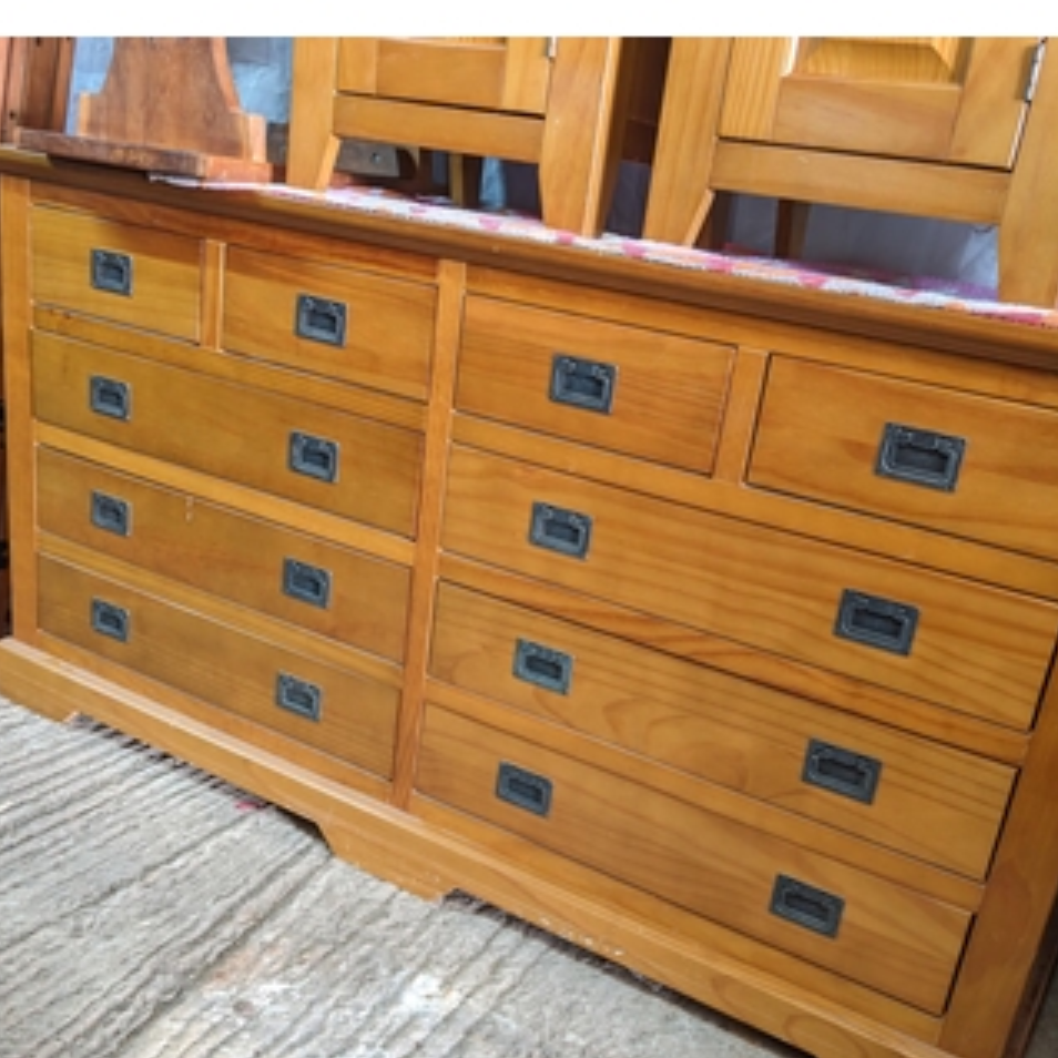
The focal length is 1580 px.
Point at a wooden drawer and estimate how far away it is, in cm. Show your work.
Position in the image: (756, 587)
Edges: (450, 494), (1043, 667)
Size in the image = √((1043 − 450)² + (667 − 494)²) = 618 px
Actual size ≈ 70.1 cm
Depth = focal length × actual size / size in the image = 1580 × 70.1 / 618 = 179.2 cm
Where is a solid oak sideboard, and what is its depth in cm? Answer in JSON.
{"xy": [603, 587], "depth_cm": 190.7}
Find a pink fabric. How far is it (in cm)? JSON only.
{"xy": [816, 277], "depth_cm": 169.9}
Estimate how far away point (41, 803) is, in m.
2.267
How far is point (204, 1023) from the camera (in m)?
1.878
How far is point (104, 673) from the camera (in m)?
2.461
